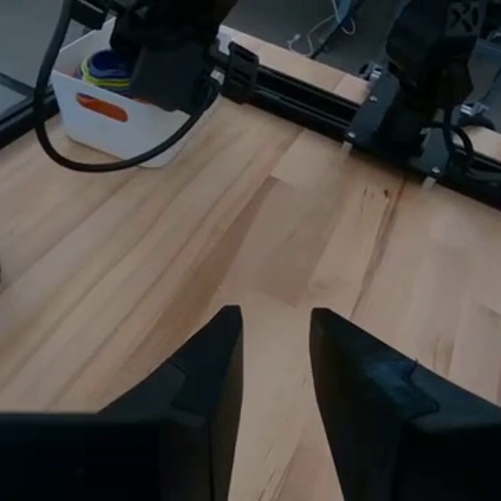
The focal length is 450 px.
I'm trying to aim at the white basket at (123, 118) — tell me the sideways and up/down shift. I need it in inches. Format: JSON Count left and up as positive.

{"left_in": 5.1, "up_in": 1.2}

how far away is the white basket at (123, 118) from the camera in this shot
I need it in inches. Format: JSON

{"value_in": 17.4}

